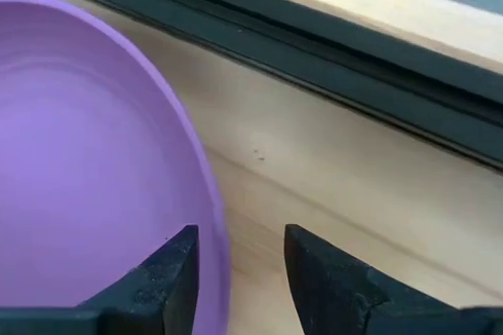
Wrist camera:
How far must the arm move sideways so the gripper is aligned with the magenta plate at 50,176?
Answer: Left by 8.4 cm.
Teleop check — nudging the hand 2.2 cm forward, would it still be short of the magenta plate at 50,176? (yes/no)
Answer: Yes.
